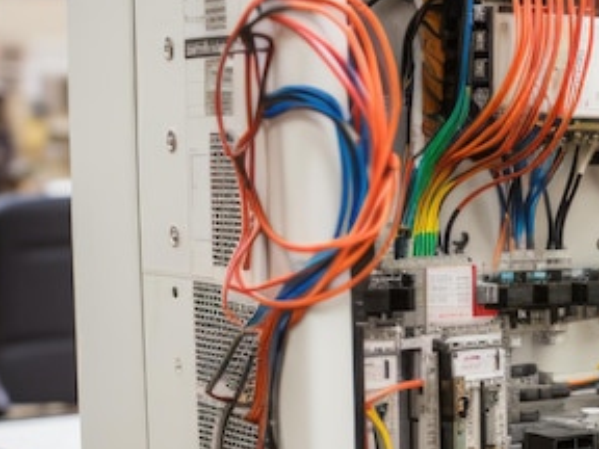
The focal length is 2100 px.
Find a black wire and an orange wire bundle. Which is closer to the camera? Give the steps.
Black wire: pixel (566, 198), depth ≈ 177.1 cm
Orange wire bundle: pixel (356, 104), depth ≈ 144.1 cm
Comparison: 144.1 < 177.1
Closer to the camera: orange wire bundle
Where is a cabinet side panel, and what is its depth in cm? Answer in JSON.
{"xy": [115, 352], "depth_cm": 166.5}
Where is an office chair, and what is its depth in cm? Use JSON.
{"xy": [3, 385], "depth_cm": 322.7}
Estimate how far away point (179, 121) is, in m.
1.559
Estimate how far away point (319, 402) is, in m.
1.454
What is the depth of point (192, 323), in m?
1.576
